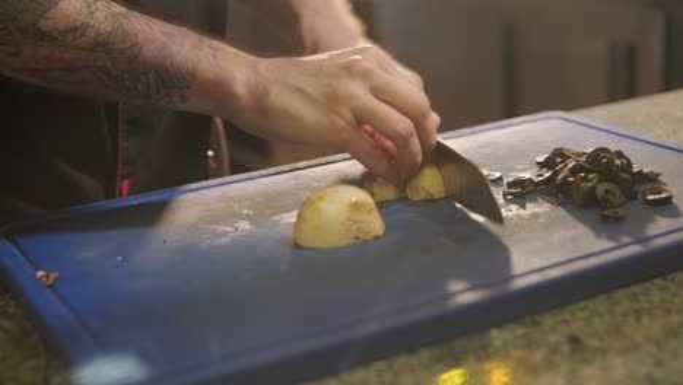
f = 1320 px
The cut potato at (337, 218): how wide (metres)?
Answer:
About 0.064 metres across.
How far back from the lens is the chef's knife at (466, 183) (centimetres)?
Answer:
I'd say 105.7 centimetres.
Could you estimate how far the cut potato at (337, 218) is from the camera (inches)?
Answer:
Roughly 39.1 inches.
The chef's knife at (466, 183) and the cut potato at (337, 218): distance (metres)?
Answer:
About 0.124 metres.
